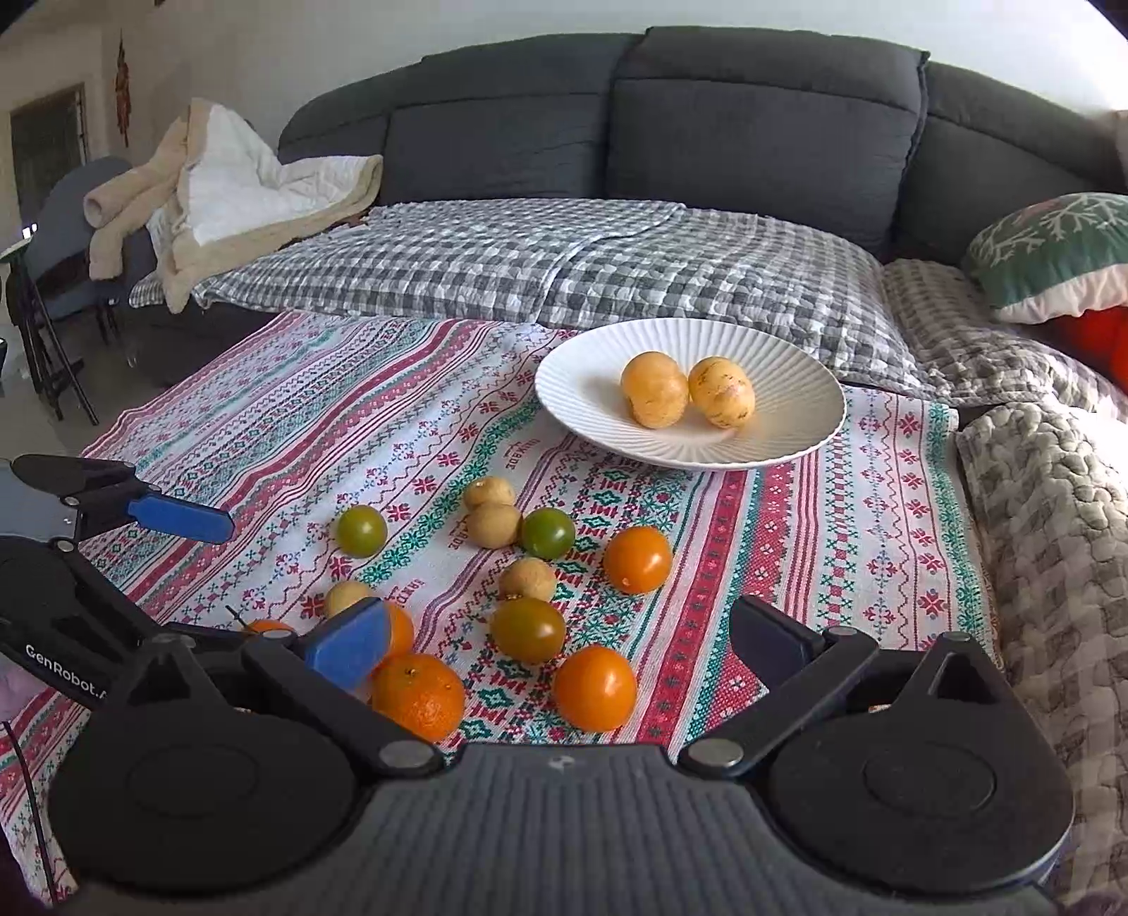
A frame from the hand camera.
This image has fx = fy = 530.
- Where would you grab the white ribbed plate at pixel (801, 402), its left or right side, to pull it out toward the nearest side edge of the image?
- Right.
- If rows were numbered upward starting from the bottom edge, which of the tan round fruit at pixel (722, 392) or the orange tomato at pixel (636, 558) would be in a lower-numbered row?
- The orange tomato.
